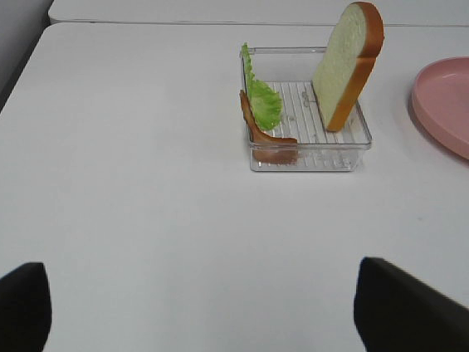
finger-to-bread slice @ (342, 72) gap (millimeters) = 427
